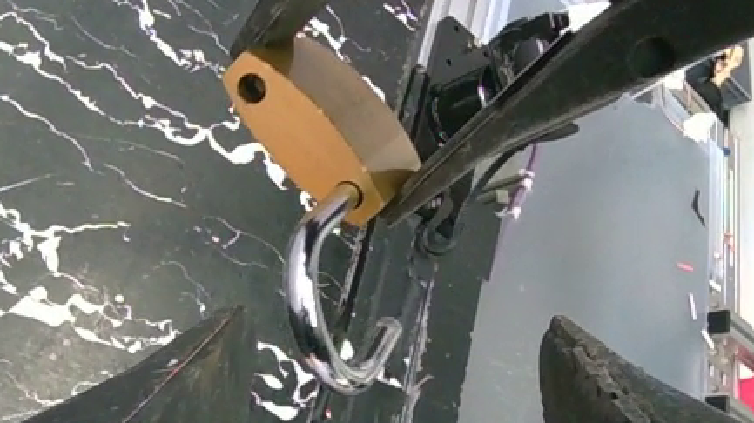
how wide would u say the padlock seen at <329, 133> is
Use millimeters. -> 46 mm
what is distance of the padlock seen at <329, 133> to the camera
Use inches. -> 6.7 in
